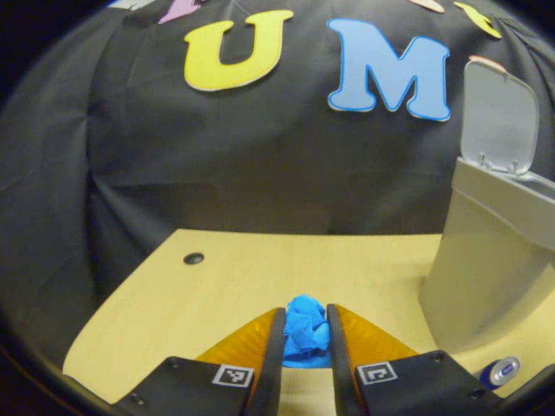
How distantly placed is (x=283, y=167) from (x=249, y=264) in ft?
0.954

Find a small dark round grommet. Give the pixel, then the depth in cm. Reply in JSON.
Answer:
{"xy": [194, 257], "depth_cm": 52.6}

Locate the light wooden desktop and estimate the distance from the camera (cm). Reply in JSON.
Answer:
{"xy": [221, 289], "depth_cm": 41.9}

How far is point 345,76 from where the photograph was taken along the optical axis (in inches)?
16.97

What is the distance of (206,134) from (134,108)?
34.4 cm

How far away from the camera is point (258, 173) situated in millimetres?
581

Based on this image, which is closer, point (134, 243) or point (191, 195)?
point (191, 195)

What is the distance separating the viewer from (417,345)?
9.15 inches

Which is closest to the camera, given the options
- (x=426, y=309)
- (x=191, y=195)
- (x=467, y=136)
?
(x=467, y=136)

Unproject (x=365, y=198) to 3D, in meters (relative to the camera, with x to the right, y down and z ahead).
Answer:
(0.235, -0.030, 0.553)

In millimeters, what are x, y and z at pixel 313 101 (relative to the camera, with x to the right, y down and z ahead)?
(82, -301, 479)

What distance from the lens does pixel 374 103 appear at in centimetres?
44.5

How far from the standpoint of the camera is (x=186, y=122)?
556 millimetres

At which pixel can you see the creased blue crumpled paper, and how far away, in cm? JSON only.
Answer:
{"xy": [307, 330], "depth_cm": 10.2}

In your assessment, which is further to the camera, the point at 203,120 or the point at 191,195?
the point at 191,195

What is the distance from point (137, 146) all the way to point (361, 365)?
824mm

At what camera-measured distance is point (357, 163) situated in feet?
1.706

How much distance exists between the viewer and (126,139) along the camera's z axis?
614 mm

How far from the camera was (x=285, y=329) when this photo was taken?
10.8 cm

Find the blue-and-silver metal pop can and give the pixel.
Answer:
(502, 371)

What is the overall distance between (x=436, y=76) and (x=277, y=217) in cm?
66.1
